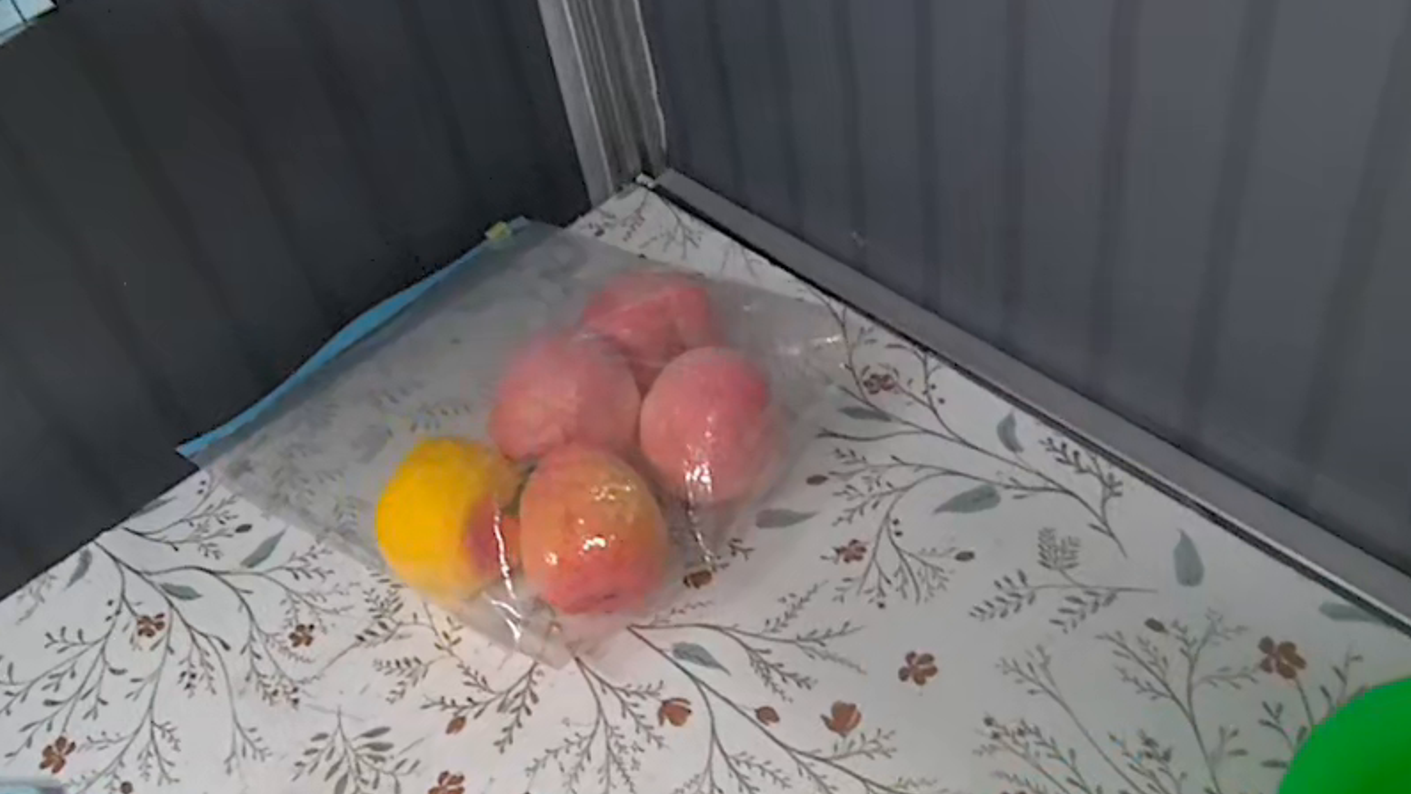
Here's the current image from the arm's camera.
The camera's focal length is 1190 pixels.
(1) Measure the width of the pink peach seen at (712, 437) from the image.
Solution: 6.5 cm
